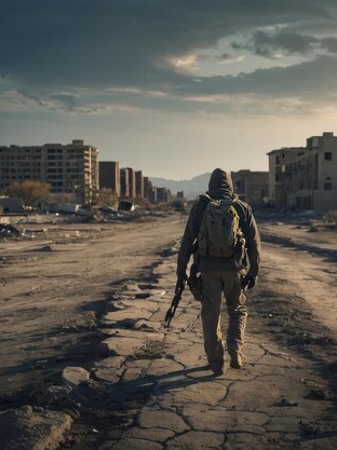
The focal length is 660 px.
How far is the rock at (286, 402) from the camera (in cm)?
575.0
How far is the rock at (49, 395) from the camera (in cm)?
569.1
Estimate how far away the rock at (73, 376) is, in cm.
640.2
